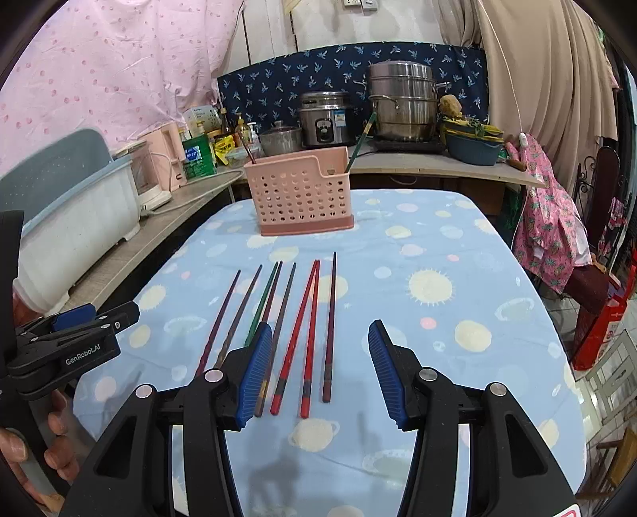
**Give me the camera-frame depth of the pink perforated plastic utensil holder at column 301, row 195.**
Roughly 42.5 cm.

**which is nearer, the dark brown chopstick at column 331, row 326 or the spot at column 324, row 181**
The dark brown chopstick at column 331, row 326 is closer to the camera.

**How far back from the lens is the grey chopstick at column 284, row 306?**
Close to 31.5 cm.

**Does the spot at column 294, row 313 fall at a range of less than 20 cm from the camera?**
nope

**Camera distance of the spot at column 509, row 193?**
Maybe 72.1 cm.

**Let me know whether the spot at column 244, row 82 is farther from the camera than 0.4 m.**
yep

